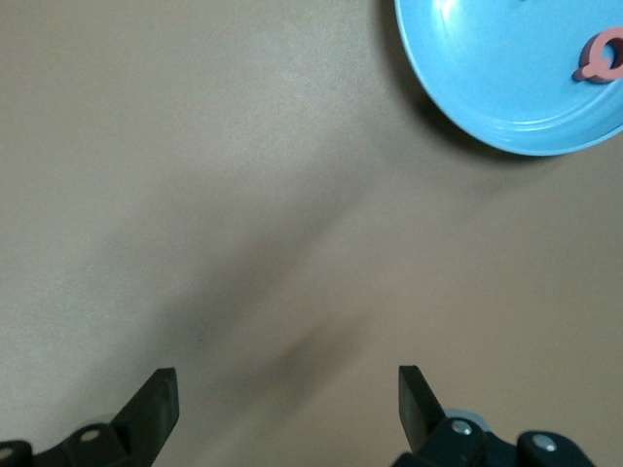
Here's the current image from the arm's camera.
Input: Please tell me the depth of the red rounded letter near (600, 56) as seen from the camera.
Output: 23.8 centimeters
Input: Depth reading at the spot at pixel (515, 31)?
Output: 23.7 centimeters
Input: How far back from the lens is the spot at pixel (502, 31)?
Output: 23.6 centimeters
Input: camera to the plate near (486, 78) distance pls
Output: 24.0 centimeters
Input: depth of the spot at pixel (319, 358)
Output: 27.1 centimeters
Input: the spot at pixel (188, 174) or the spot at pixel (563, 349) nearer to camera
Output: the spot at pixel (188, 174)
